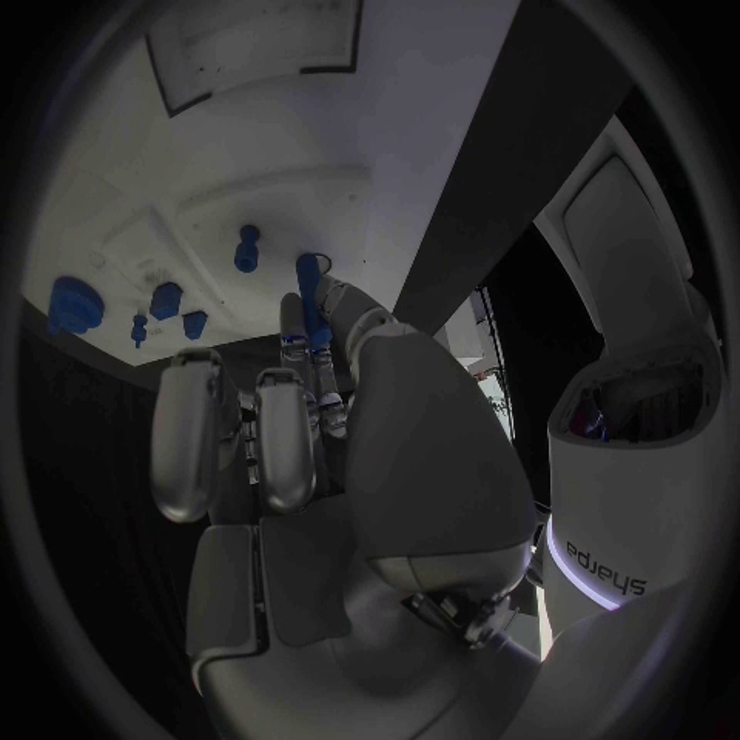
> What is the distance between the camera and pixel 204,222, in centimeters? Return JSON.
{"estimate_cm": 8.6}
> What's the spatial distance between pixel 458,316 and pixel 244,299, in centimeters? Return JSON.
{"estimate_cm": 180.1}
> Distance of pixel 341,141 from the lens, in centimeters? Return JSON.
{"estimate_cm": 7.5}
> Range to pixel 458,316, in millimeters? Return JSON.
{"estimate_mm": 1675}
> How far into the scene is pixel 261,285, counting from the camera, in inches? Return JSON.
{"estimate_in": 5.9}
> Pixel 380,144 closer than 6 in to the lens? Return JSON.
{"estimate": true}
